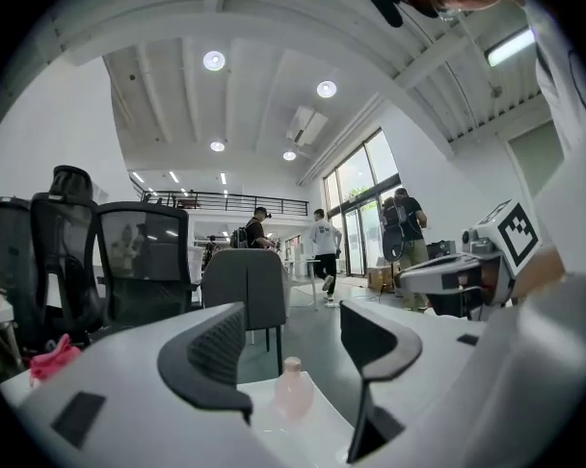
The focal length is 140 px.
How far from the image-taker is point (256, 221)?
79.99 inches

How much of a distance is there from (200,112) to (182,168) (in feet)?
7.70

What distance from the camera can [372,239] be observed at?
4.26 m

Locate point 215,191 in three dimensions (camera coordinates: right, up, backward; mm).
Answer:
(-3503, 1936, -5994)

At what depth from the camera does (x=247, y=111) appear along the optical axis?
4083 mm

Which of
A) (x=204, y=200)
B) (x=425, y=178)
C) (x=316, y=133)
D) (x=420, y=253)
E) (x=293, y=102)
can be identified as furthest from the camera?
(x=204, y=200)

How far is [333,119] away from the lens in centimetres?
438.0

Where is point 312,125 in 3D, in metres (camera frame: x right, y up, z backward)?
(0.660, 3.674, -4.224)

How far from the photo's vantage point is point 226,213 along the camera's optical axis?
17.492ft

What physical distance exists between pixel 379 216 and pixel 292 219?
372.9 centimetres

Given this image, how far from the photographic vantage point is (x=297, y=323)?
1590 mm

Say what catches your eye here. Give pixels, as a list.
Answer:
- bottle (292, 389)

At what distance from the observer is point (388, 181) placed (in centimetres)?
352.3

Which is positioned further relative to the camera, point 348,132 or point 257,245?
point 348,132

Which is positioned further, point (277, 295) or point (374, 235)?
point (374, 235)

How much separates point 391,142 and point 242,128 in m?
5.18

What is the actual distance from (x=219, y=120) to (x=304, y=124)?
3.15m

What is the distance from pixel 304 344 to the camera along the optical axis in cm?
110.9
